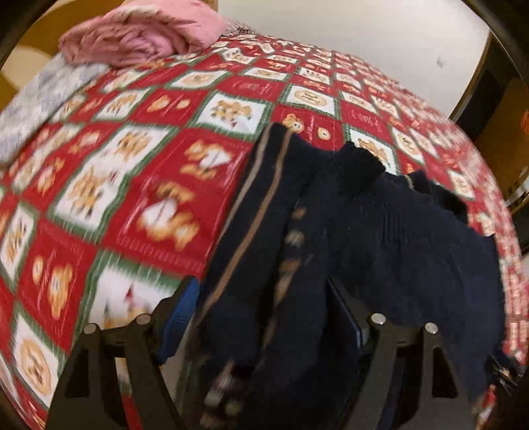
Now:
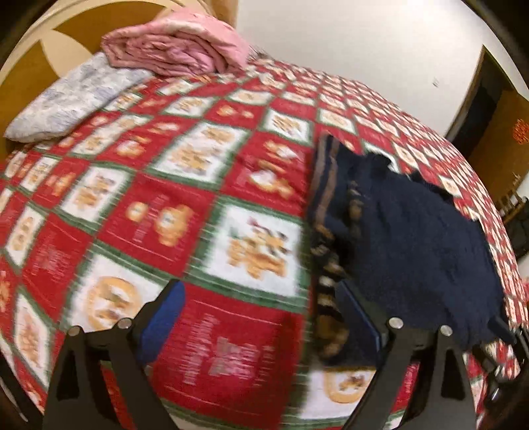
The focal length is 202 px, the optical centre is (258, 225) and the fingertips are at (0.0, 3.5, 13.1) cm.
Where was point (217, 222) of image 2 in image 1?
[90, 292]
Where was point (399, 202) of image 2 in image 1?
[389, 240]
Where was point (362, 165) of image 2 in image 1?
[323, 176]
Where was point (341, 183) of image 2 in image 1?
[280, 217]
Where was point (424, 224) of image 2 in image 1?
[421, 279]
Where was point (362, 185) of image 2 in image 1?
[319, 211]
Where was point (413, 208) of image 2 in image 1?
[412, 250]
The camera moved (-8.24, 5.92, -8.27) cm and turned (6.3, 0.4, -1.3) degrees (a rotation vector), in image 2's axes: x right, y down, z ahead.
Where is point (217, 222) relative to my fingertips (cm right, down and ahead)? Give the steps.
Match in image 1: (90, 292)
Lens distortion: too large to triangulate
Depth ≈ 17.7 cm
Right of the camera = (x - centre x) × depth / focal length = (217 - 258) × 17.7 / 202 = -3.6 cm
Down from the camera = (y - centre y) × depth / focal length = (222 - 225) × 17.7 / 202 = -0.3 cm
From the fingertips = (right, down, depth) - fingertips = (-3.6, -0.3, 17.7) - (0.0, 3.5, 13.1) = (-3.6, -3.8, 4.6) cm
Between the fingers? no
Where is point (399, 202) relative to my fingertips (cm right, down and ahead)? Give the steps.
Match in image 1: (389, 240)
Lens distortion: too large to triangulate
Depth ≈ 21.4 cm
Right of the camera ≈ 18.2 cm
Down from the camera ≈ -3.0 cm
From the fingertips = (right, down, depth) - fingertips = (18.2, -3.0, 21.4) - (0.0, 3.5, 13.1) = (18.2, -6.5, 8.3) cm
Between the fingers? no
